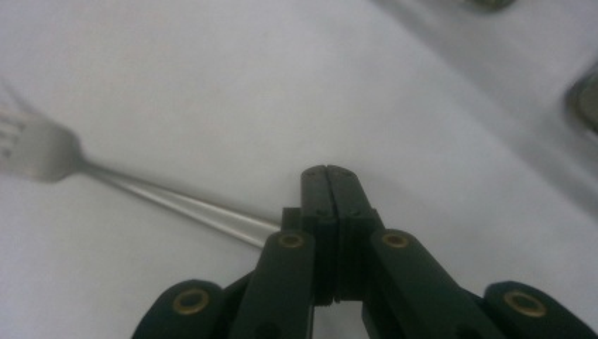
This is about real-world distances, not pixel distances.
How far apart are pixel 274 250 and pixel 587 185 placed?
0.11 meters

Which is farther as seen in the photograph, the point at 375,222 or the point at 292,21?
the point at 292,21

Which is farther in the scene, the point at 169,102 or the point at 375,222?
the point at 169,102

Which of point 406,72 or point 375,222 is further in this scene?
point 406,72

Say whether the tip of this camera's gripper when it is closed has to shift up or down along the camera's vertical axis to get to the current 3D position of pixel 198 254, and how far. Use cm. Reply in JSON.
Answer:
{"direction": "down", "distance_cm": 2.5}

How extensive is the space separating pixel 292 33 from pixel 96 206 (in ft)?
0.34

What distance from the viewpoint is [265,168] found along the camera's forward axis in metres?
0.12

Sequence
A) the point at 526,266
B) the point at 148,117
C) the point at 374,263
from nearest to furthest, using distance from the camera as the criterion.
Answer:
the point at 374,263 → the point at 526,266 → the point at 148,117

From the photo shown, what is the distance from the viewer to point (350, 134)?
116mm

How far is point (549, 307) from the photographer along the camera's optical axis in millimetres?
52

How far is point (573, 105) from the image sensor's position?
110mm

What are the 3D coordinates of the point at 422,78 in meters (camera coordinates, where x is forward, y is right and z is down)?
(0.117, 0.047, -0.035)

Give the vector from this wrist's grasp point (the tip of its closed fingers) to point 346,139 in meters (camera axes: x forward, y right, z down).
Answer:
(0.003, 0.009, -0.018)

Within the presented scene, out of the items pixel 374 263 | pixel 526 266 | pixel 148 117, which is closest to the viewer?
pixel 374 263

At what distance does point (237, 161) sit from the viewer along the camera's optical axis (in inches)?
4.64

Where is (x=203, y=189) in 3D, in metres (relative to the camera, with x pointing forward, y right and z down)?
(0.117, -0.036, 0.008)

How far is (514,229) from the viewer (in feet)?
0.34

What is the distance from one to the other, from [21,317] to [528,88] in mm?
208

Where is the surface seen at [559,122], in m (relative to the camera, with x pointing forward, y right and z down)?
(0.109, 0.094, -0.017)

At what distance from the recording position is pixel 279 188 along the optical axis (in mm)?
115

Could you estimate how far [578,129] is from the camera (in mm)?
108

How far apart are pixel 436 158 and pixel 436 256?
3.4cm

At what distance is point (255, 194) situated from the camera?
115mm

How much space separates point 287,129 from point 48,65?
0.361 ft

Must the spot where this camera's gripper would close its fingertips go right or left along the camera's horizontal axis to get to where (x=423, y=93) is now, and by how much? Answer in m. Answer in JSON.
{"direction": "right", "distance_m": 0.039}

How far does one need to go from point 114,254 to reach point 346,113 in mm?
103

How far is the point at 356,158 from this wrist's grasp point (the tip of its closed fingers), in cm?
1.6
